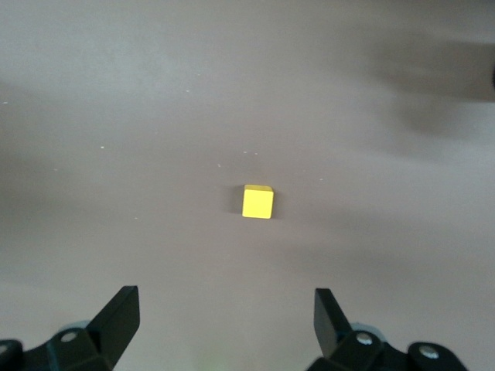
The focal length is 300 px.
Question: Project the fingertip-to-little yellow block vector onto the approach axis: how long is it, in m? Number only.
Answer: 0.363

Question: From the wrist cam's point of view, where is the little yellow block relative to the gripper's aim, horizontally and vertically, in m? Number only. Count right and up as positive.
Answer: (+0.030, +0.000)

